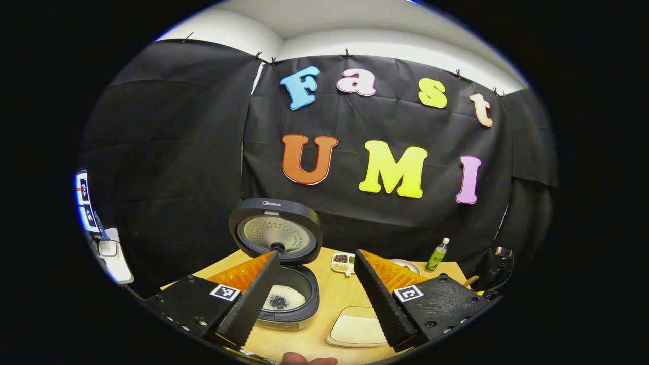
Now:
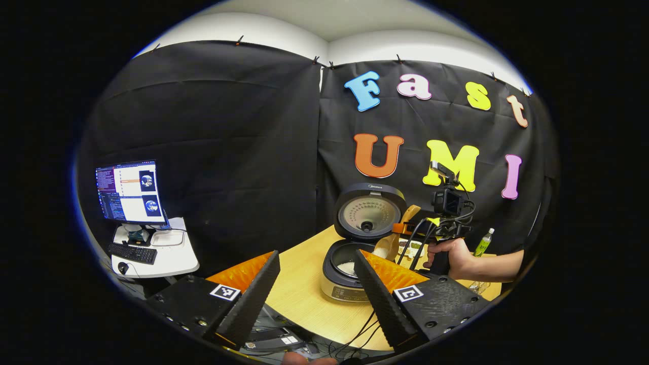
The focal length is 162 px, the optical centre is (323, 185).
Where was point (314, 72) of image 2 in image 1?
[252, 69]
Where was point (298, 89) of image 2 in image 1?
[230, 86]
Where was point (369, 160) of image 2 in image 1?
[298, 164]
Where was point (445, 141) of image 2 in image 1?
[387, 142]
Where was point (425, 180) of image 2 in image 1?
[362, 186]
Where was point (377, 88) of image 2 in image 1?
[315, 85]
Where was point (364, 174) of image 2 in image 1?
[293, 180]
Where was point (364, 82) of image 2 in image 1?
[301, 78]
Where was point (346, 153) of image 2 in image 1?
[273, 157]
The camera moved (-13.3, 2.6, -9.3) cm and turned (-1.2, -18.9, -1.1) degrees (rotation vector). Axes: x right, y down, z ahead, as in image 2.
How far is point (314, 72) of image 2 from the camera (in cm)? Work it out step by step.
Match in image 1: (252, 69)
Lens distortion: too large to triangulate
Depth by eye: about 93.5 cm
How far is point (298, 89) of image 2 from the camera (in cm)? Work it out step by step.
Match in image 1: (230, 86)
Lens distortion: too large to triangulate
Depth by eye: about 89.5 cm
